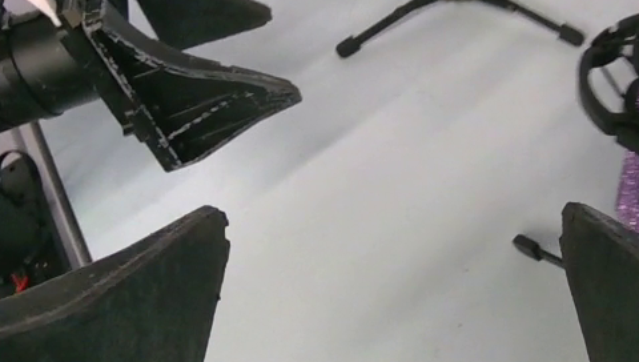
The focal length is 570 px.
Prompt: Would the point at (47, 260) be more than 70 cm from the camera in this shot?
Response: nope

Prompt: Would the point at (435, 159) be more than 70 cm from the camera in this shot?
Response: nope

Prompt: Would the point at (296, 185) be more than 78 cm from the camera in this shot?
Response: nope

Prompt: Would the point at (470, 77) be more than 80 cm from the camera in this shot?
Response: nope

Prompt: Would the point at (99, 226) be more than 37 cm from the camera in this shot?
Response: yep

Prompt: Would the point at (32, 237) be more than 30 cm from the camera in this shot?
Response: yep

